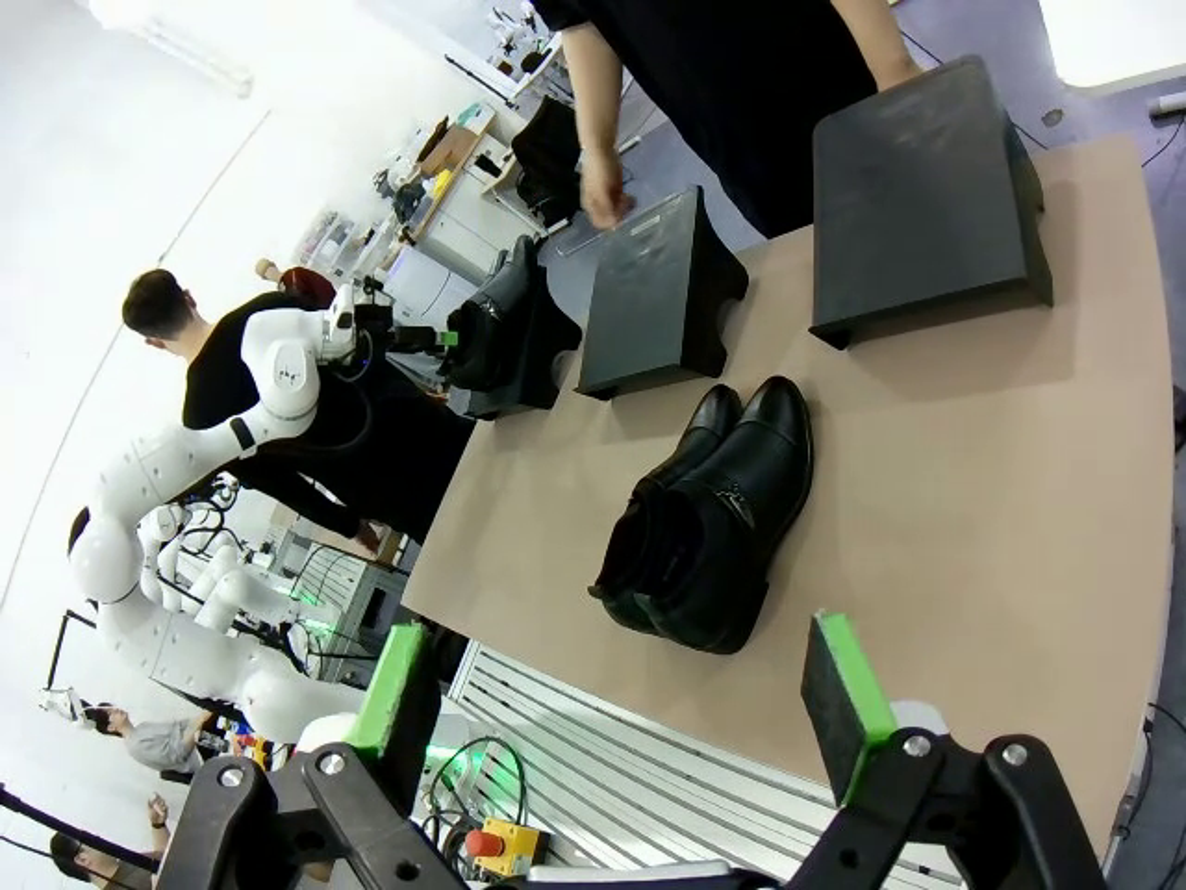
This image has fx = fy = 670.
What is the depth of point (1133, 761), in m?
0.268
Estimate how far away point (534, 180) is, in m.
3.852
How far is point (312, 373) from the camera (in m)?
0.967
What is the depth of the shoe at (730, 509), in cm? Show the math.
Real span ≈ 10.9 cm
Opposite edges: (671, 485), (784, 532)
Span in the image = √((784 - 671)² + (532 - 485)²) = 122 px
Distance = focal length × real span / span in the image = 670 × 10.9 / 122 = 59.9 cm
